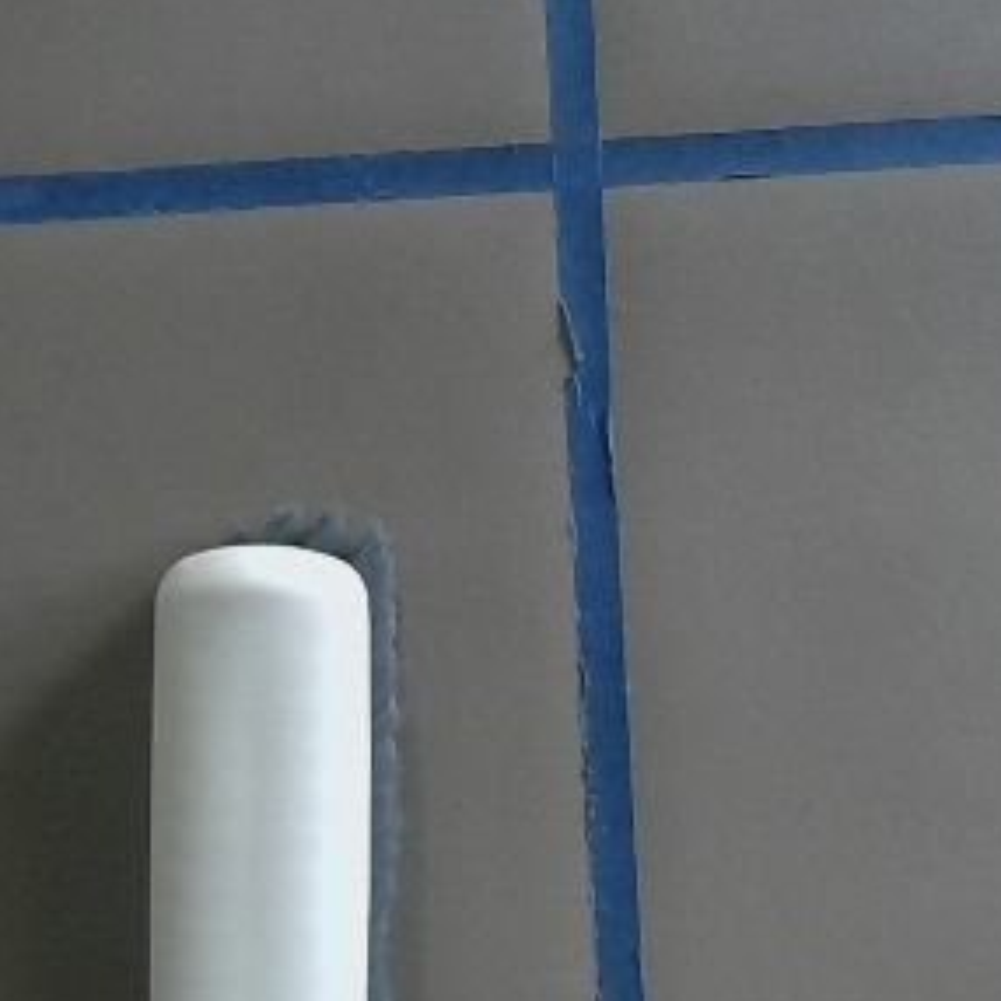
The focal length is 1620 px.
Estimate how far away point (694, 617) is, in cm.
34.3
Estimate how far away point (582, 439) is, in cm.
34.3
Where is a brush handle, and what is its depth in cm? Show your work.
Position in the image: (264, 624)
Edges: (152, 980), (365, 980)
Span in pixels = 365 - 152 = 213 px
Real span ≈ 3.8 cm
Depth = focal length × real span / span in pixels = 1620 × 3.8 / 213 = 28.9 cm
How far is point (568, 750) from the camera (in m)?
0.345
